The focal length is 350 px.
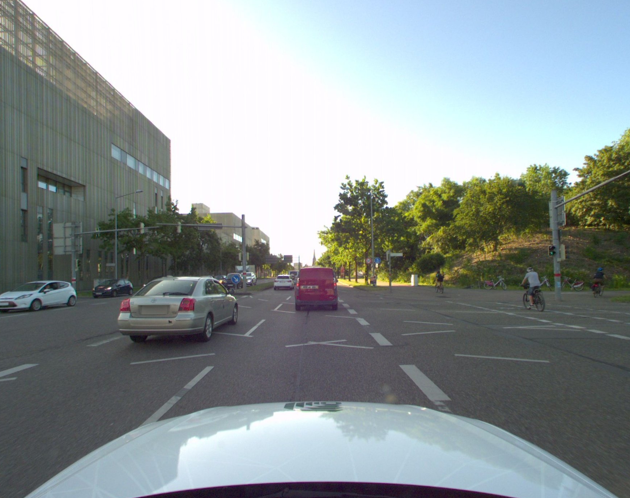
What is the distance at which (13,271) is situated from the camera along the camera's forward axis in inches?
1209

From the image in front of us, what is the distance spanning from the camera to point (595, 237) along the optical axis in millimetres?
35080

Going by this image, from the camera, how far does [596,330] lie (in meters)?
8.35

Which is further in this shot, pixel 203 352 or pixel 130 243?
pixel 130 243

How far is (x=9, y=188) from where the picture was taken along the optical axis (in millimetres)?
30982

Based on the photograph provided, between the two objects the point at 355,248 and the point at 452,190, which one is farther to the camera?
the point at 452,190

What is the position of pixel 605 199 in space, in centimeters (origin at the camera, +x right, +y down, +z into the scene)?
(2802, -462, 3476)

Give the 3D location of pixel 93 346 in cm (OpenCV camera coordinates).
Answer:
(-460, 200, 710)

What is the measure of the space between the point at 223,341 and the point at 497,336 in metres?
6.08

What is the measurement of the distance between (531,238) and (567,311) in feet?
92.2

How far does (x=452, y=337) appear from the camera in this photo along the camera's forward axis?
7.71m

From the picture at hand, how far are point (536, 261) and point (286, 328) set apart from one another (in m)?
31.7

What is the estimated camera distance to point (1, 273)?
29.5 metres

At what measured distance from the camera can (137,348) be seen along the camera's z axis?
269 inches

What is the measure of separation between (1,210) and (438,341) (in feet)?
124

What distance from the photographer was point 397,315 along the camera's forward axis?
11989mm

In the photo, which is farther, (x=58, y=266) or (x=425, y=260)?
(x=425, y=260)

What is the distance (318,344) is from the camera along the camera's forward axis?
716 cm

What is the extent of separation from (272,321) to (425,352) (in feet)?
18.0

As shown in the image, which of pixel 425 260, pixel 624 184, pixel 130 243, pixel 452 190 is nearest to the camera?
pixel 624 184

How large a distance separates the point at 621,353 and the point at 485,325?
12.0 feet

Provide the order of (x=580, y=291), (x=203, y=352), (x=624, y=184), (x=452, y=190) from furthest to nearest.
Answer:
(x=452, y=190), (x=624, y=184), (x=580, y=291), (x=203, y=352)

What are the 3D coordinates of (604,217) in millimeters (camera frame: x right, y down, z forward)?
(29335, -3082, 36310)
